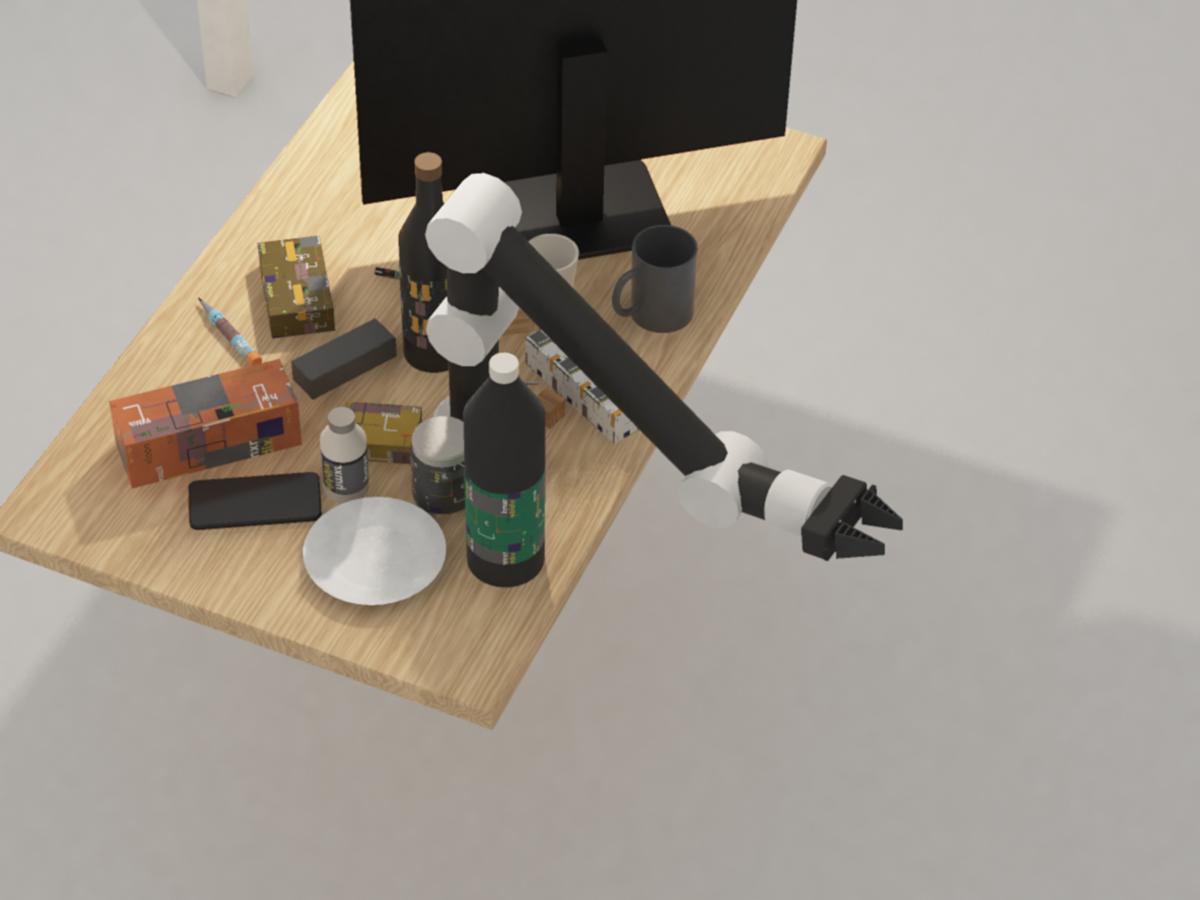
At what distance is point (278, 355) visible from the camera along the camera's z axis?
10.765 feet

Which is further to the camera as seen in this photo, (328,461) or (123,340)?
(123,340)

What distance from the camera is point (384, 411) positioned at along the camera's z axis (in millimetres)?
3179

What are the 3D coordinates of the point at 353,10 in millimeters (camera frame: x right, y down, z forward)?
(-284, -506, 3135)

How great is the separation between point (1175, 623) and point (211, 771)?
4.481 feet

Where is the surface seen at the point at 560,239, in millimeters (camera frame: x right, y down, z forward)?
(-48, -255, 3306)

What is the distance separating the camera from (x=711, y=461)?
302.7cm

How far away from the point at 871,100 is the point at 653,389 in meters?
1.771

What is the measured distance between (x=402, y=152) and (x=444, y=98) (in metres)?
0.091

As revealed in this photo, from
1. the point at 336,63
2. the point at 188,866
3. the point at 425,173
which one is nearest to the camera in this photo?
the point at 425,173

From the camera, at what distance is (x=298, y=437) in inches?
124.79

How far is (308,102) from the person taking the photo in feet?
15.119

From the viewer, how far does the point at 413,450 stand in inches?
120.65

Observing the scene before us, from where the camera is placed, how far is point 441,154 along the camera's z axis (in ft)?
10.917

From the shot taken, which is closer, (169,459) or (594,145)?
(169,459)

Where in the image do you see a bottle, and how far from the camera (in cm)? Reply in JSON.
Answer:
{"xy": [344, 457], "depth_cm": 306.4}

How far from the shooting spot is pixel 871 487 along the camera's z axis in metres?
3.018

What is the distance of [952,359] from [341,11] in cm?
130.7
